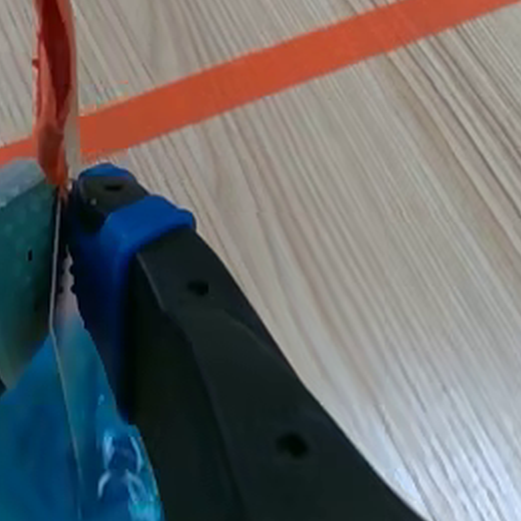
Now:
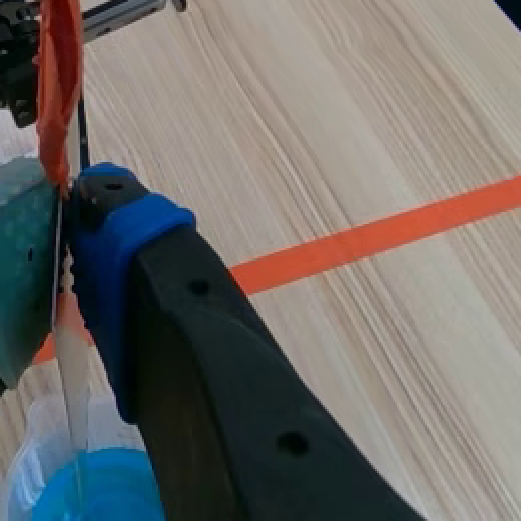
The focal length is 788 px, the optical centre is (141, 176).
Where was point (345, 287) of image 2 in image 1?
[419, 68]
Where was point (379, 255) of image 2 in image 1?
[469, 23]
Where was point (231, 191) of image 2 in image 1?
out of view
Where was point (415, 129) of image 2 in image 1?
out of view
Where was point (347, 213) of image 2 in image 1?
out of view
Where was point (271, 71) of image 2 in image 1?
out of view
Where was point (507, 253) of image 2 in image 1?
out of view
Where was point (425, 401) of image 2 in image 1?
out of view
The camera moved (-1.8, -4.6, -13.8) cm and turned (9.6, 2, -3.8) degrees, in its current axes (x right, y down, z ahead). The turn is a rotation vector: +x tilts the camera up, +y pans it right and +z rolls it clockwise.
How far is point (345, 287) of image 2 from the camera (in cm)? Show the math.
Same point in image 1: (419, 68)
Lens distortion: small
Without the rotation = (419, 68) rotated by (-9.6, -2, 3.8) degrees = (389, 218)
Parallax in y = 218 - 287 = -69 px
Pixels from centre = 218 - 176 = 42 px
Depth = (focal length * move down - pixels from centre * move ahead) / parallax = (788 * (-4.6) - 42 * (-13.8)) / (-69) = (-3624.8 - (-579.6)) / (-69) = -3045.2 / (-69) = 44.1 cm
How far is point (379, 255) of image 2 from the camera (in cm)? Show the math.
Same point in image 1: (469, 23)
Lens distortion: small
Without the rotation = (469, 23) rotated by (-9.6, -2, 3.8) degrees = (437, 178)
Parallax in y = 178 - 255 = -77 px
Pixels from centre = 178 - 176 = 2 px
Depth = (focal length * move down - pixels from centre * move ahead) / parallax = (788 * (-4.6) - 2 * (-13.8)) / (-77) = (-3624.8 - (-27.6)) / (-77) = -3597.2 / (-77) = 46.7 cm
